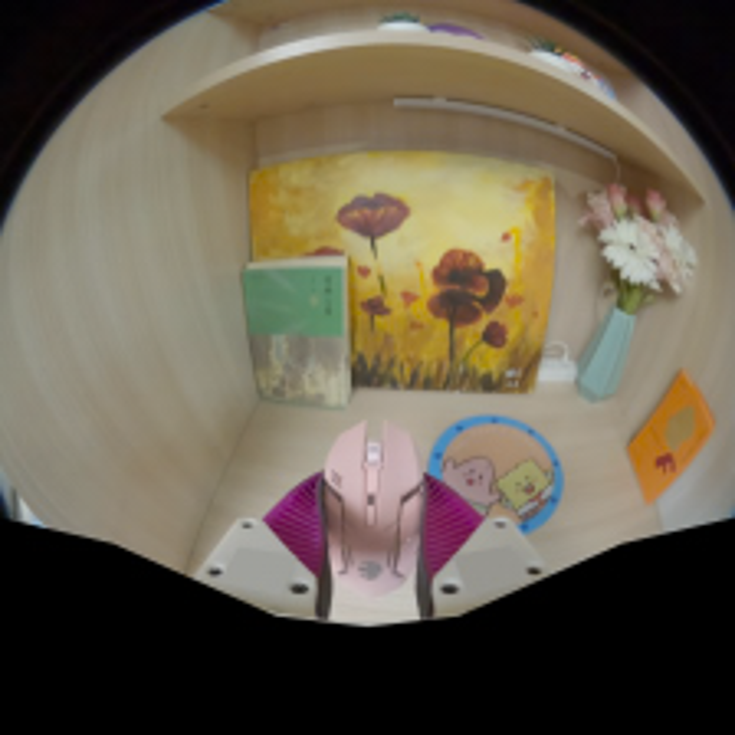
**Less than 26 cm between the lens and the spot at 303,326? Answer in JSON.**
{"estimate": false}

**Tell me the distance between the camera and the spot at 483,168. (Unit: cm) Roughly is fine. Answer in JSON.**
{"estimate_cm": 32}

**What's the z-distance of the spot at 126,388 from the camera? (Unit: cm) Roughly is fine. Answer in JSON.**
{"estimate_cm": 21}

**How far away does the spot at 415,191 sit from the point where this was shot? (Unit: cm) Roughly is fine. Answer in JSON.**
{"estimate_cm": 36}

**Tell me: the spot at 513,346 or the spot at 237,503, which is nearer the camera? Answer in JSON.**
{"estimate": "spot at 237,503"}

